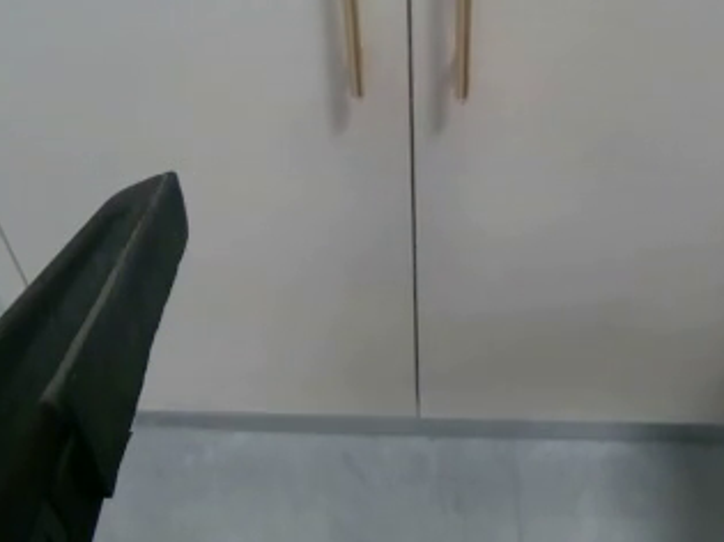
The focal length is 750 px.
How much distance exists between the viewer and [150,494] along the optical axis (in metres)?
0.974

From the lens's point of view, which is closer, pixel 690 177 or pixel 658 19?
pixel 658 19

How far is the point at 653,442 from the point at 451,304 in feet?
1.272

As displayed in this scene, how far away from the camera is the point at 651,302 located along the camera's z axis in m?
0.743

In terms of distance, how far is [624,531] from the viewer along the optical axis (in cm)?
89.0

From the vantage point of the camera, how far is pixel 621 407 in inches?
34.10

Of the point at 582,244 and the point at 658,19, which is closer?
the point at 658,19

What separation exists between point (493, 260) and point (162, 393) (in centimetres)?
43.2

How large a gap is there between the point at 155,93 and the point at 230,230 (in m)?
0.154

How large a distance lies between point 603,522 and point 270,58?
672mm

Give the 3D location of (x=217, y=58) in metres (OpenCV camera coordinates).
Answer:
(-0.111, -0.169, 0.594)

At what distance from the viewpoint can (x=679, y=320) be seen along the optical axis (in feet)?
2.486

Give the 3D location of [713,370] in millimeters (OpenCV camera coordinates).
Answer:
(392, 110, 807)

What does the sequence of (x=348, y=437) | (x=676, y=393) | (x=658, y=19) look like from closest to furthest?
1. (x=658, y=19)
2. (x=676, y=393)
3. (x=348, y=437)

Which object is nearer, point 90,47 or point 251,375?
point 90,47

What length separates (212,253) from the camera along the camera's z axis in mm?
746

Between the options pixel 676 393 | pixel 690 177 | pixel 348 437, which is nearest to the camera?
pixel 690 177

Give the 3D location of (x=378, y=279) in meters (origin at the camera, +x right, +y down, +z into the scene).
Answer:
(0.020, 0.006, 0.754)

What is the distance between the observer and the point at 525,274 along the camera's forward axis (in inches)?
28.82

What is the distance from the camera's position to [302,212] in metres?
0.699

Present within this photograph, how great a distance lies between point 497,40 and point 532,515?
602 mm

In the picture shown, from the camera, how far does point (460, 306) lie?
0.771 metres

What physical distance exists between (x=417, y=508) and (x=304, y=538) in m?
0.140
